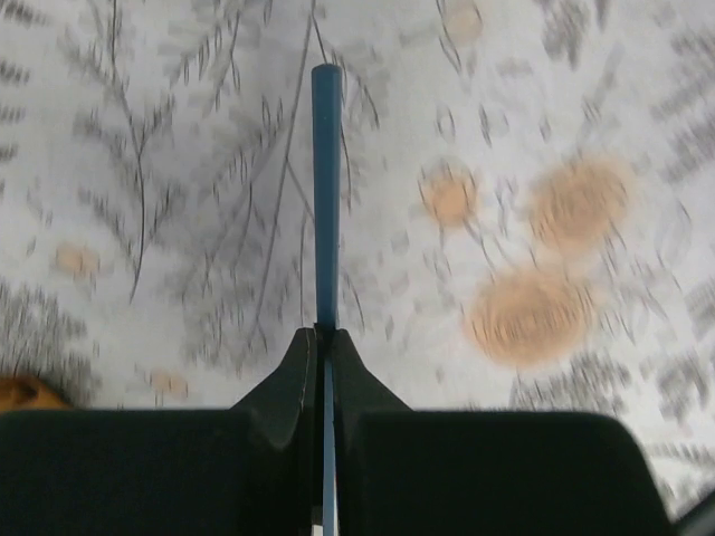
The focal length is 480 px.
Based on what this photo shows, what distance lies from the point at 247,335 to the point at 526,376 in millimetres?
106

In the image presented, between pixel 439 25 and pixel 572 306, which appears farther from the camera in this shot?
pixel 572 306

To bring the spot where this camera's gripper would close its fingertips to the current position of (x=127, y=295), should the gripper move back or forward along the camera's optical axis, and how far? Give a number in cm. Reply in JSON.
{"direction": "forward", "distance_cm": 2.5}

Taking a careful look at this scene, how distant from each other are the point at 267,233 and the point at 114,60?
6.7cm

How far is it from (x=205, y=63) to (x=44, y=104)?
53 millimetres

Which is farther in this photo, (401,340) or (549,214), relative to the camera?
(401,340)

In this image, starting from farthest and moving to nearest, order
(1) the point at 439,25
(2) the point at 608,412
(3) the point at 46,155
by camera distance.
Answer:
1. (2) the point at 608,412
2. (3) the point at 46,155
3. (1) the point at 439,25

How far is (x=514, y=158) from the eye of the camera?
0.141 metres

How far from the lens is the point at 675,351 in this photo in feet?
0.563

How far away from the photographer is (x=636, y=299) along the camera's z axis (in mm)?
162

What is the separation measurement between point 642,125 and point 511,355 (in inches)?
3.36

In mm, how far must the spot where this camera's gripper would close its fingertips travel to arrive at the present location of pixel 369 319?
28

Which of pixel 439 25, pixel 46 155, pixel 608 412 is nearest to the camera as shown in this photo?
pixel 439 25

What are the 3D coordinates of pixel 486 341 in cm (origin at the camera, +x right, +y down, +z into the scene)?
(4.6, 2.6, 17.4)

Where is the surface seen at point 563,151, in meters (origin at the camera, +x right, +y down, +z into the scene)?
(0.058, -0.033, 0.139)

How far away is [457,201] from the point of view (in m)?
0.149

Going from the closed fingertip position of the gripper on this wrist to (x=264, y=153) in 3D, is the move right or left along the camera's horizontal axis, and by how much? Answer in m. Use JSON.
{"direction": "left", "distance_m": 0.019}

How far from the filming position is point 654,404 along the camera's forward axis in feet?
0.605

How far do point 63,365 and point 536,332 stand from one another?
188mm

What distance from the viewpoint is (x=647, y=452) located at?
7.76 inches

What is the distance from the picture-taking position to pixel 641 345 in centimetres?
17.1

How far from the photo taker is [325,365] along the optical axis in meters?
0.116

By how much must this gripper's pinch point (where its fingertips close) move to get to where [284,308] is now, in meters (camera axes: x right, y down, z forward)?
(-0.017, -0.006, 0.023)

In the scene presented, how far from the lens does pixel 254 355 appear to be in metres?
0.184

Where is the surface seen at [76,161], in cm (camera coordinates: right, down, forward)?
(-9.0, -3.4, 14.8)

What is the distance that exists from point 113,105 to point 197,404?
0.403ft

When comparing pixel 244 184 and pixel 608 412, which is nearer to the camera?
pixel 244 184
